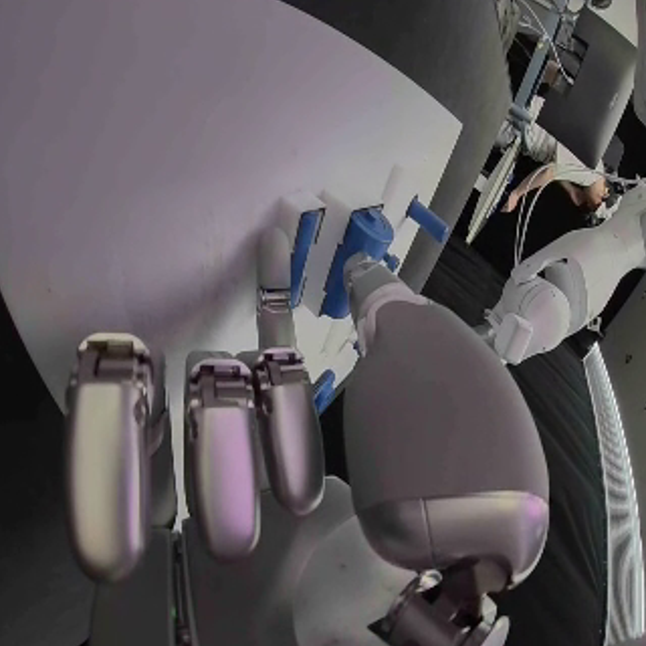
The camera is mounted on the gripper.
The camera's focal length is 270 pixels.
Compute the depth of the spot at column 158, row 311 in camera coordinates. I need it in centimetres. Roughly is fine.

10

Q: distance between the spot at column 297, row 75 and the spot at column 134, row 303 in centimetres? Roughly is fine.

9

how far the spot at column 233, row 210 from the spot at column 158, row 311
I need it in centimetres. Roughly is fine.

5

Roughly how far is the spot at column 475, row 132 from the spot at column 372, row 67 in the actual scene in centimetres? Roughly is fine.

34

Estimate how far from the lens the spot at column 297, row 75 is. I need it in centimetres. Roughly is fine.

9

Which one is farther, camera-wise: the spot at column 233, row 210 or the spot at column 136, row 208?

spot at column 233, row 210

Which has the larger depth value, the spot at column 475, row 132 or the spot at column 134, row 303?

spot at column 475, row 132

